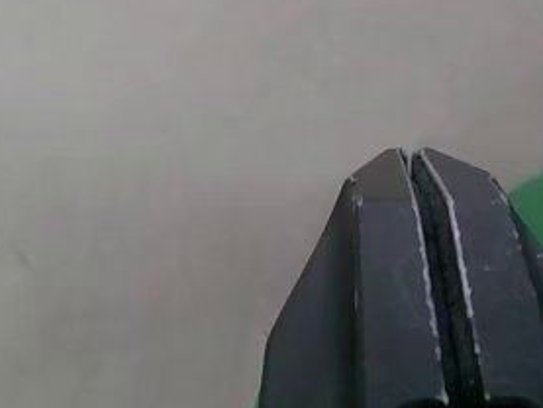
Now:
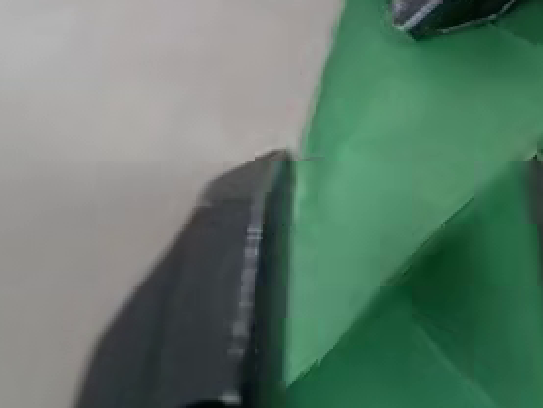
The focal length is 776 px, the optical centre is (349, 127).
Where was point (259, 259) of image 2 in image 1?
on the gripper
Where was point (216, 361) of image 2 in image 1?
on the gripper
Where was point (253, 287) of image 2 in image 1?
on the gripper
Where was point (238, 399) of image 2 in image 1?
on the gripper
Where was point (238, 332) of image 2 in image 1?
on the gripper
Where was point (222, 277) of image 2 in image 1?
on the gripper
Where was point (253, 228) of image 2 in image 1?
on the gripper
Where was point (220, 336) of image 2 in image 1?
on the gripper
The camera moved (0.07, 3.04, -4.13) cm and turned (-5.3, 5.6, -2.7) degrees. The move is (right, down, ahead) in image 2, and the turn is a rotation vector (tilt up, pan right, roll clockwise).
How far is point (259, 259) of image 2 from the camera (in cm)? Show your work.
Same point in image 1: it moves with the camera, so can't triangulate
Depth ≈ 7.2 cm
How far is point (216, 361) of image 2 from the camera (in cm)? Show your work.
Same point in image 1: it moves with the camera, so can't triangulate
Depth ≈ 6.2 cm
